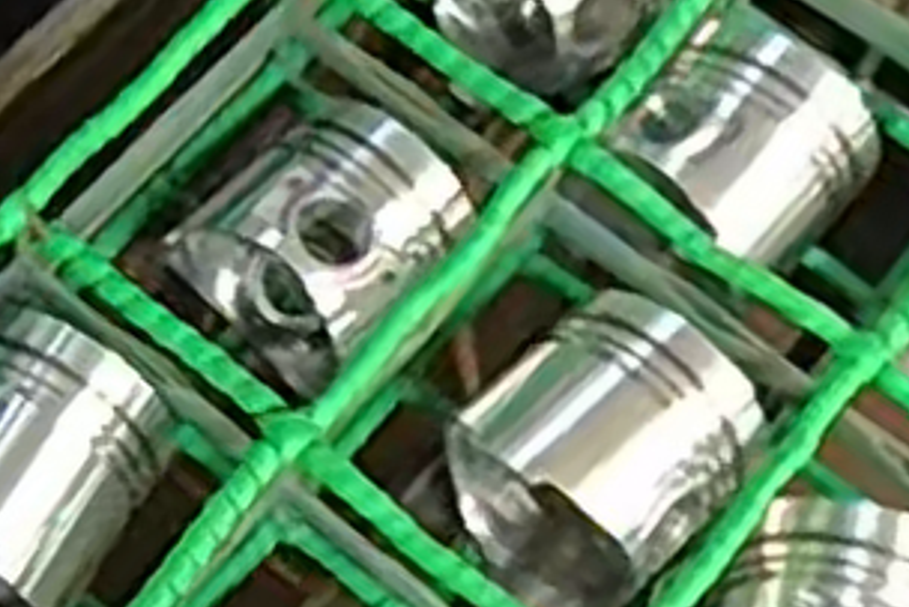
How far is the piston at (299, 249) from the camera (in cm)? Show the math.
Edges: (223, 334), (421, 136)
Physical span: about 10.8 cm
Span in pixels = sqrt((421 - 223)^2 + (334 - 136)^2) = 280 px
Focal length: about 1700 px
Depth = focal length * physical span / span in pixels = 1700 * 10.8 / 280 = 65.6 cm
